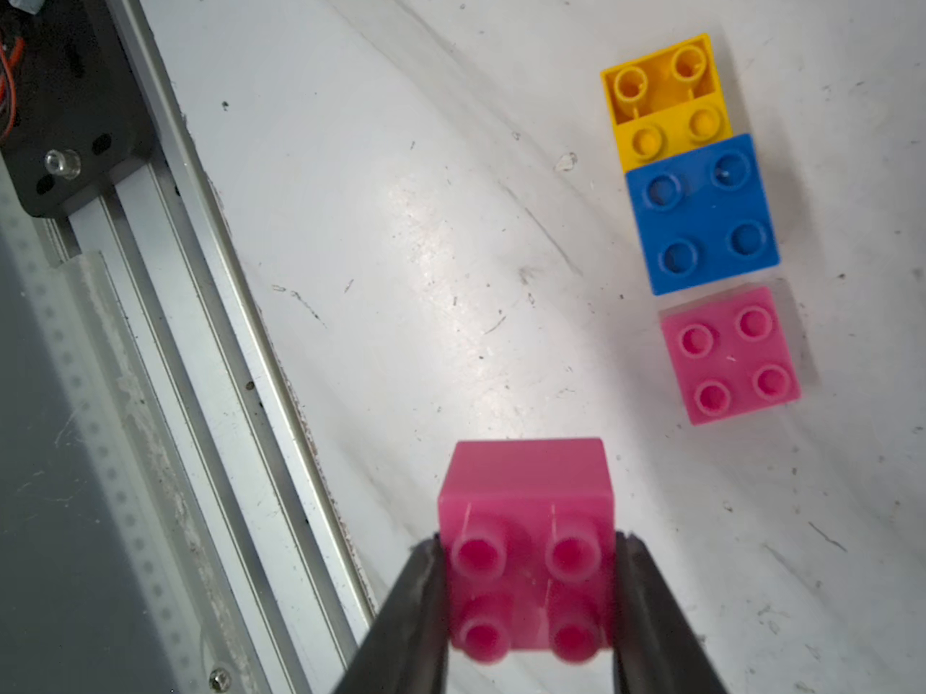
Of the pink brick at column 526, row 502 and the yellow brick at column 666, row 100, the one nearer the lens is the pink brick.
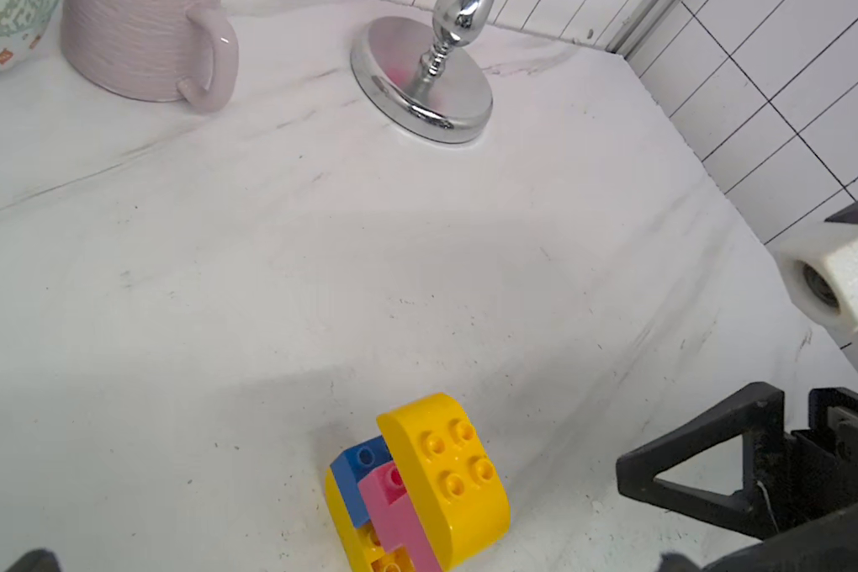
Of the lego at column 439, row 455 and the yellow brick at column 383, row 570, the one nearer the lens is the lego.
